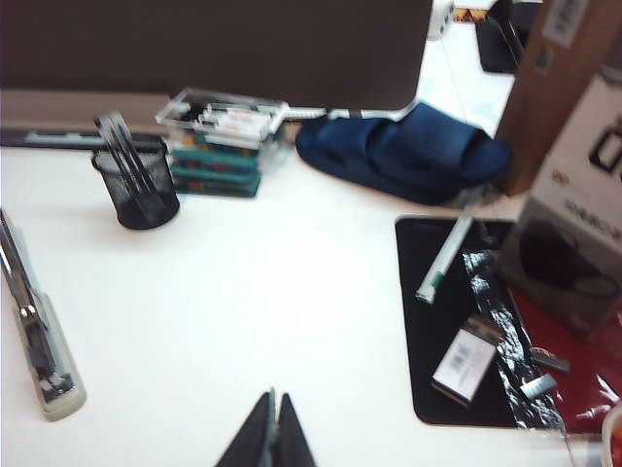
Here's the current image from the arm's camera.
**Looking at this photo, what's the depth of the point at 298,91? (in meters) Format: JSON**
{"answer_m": 0.773}

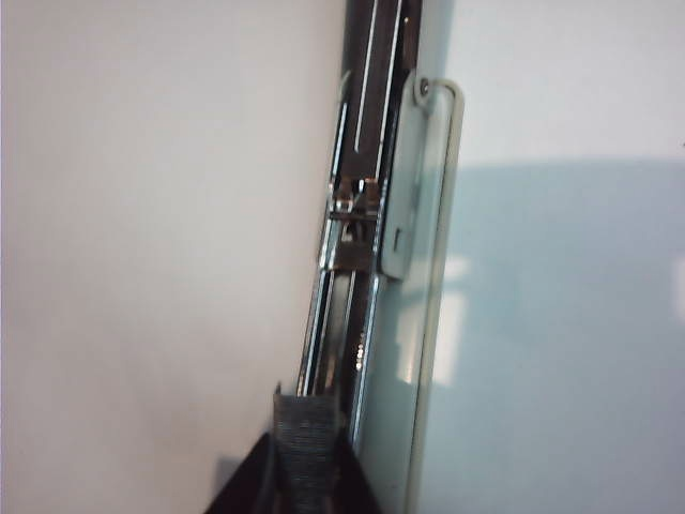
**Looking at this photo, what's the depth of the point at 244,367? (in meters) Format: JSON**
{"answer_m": 0.159}

